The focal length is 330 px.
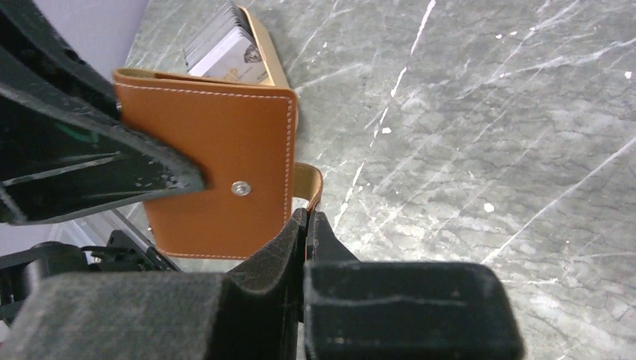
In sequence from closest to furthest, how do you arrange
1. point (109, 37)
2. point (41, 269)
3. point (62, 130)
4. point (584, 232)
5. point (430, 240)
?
point (62, 130) → point (584, 232) → point (430, 240) → point (41, 269) → point (109, 37)

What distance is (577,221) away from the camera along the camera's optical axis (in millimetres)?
229

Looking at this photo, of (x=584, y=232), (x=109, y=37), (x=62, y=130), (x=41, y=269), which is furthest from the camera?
(x=109, y=37)

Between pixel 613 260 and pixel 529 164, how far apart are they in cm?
8.2

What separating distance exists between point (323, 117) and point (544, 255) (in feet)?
0.759

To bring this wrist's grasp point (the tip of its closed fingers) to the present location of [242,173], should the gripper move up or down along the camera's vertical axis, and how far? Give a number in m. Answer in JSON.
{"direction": "up", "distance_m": 0.021}

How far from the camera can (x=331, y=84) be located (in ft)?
1.149

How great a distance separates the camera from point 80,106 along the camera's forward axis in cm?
13.5

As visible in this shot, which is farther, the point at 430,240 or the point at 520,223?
the point at 430,240

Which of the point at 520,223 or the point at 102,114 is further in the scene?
the point at 520,223

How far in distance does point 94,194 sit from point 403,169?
23.2 cm

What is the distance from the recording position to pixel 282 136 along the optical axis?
147mm

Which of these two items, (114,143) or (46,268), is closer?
(114,143)

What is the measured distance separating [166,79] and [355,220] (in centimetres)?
21.7

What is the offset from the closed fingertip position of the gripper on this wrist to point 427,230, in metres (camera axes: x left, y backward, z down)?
(-0.094, -0.130, 0.026)

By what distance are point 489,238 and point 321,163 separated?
17.0 centimetres

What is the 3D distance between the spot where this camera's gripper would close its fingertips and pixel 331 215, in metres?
0.178

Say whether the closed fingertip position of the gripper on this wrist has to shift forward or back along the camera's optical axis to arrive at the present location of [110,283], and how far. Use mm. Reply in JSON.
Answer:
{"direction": "back", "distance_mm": 115}

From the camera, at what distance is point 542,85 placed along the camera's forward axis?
253mm

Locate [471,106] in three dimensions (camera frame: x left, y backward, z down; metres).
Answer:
(-0.126, -0.277, -0.062)

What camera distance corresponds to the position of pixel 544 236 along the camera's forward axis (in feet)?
0.778

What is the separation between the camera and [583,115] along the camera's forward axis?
0.778 feet

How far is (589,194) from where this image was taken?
0.749 feet

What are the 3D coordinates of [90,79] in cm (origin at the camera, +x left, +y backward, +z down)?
(10.8, -14.9, -4.6)

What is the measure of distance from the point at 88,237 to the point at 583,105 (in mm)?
671

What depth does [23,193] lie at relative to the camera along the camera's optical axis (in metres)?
0.141

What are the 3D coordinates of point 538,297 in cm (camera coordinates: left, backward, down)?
(-15.6, -23.3, 8.6)
